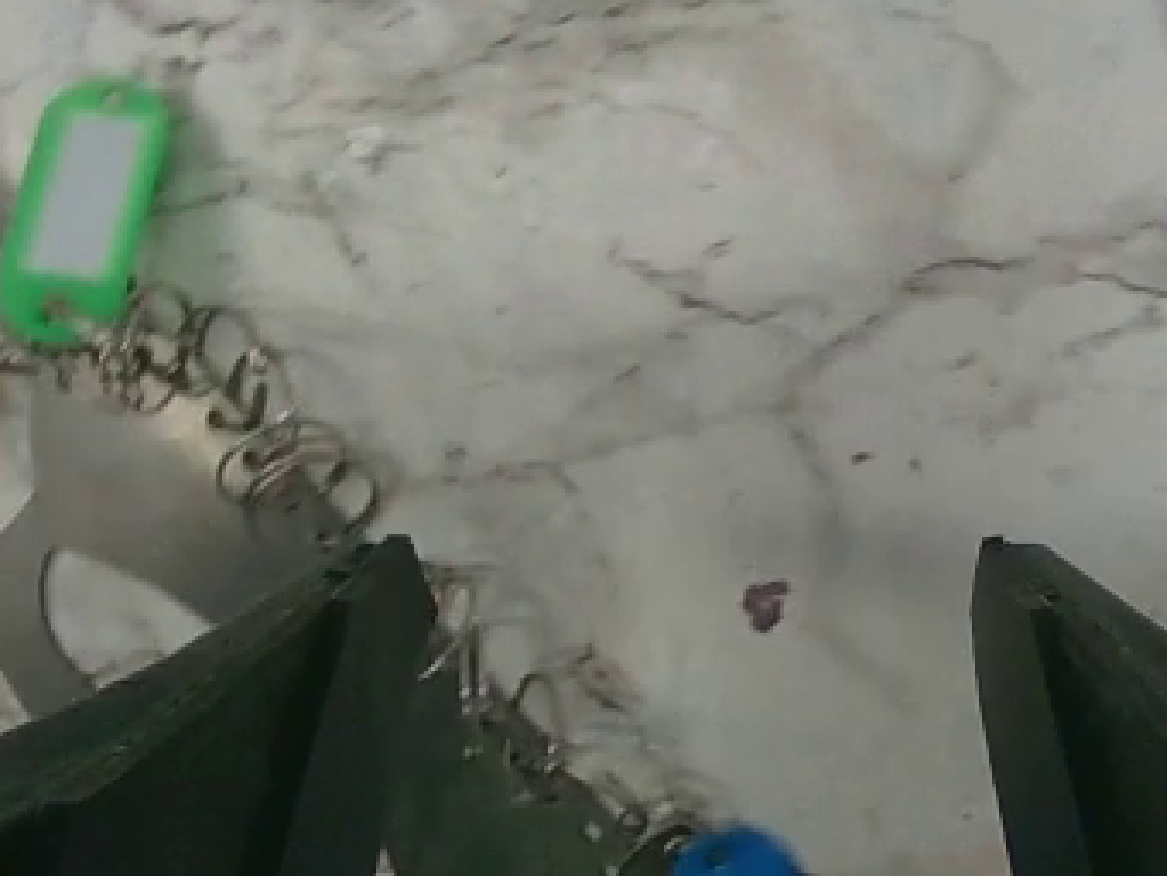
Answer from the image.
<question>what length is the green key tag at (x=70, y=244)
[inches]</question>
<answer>1.9 in</answer>
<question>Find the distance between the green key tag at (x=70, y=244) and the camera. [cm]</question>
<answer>22.5 cm</answer>
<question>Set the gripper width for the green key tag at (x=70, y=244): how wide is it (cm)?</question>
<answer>2.3 cm</answer>
